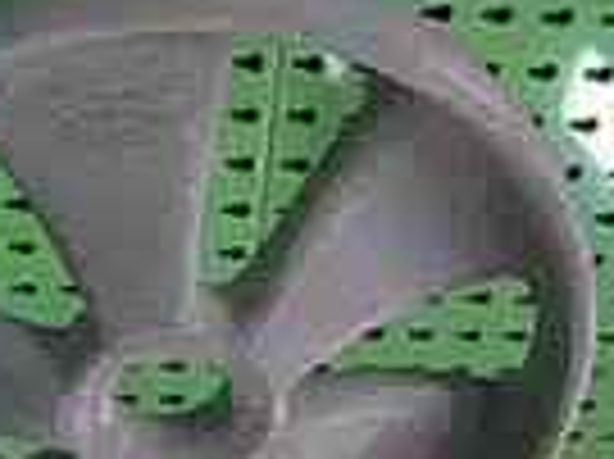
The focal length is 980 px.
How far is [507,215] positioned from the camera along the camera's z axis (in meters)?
0.334

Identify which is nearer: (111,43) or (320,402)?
(111,43)

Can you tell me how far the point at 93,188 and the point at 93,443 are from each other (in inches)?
3.50

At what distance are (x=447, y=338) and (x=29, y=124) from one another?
78.5cm

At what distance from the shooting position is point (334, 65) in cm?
82.6

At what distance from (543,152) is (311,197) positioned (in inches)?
2.85

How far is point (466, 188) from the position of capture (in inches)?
12.94

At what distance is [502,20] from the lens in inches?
32.74

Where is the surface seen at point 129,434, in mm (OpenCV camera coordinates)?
(-61, 70, 332)

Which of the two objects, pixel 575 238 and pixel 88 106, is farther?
pixel 575 238

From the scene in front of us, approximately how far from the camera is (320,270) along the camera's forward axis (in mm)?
323

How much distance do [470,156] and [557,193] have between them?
0.094 ft

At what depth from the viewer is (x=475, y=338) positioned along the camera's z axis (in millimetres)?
1033

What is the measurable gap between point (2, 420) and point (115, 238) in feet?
0.271

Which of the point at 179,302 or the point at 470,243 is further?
the point at 470,243

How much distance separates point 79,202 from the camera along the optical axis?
0.295 metres

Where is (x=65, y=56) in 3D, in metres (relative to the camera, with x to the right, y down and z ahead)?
(-0.071, -0.050, 0.279)

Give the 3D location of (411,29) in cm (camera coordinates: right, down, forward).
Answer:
(2.9, -5.7, 28.4)

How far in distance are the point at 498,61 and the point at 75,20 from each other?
629 millimetres

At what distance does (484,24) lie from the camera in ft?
2.694

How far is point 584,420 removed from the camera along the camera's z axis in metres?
1.124

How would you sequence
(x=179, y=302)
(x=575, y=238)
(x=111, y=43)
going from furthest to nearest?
(x=575, y=238)
(x=179, y=302)
(x=111, y=43)

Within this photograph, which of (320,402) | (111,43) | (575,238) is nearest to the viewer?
(111,43)
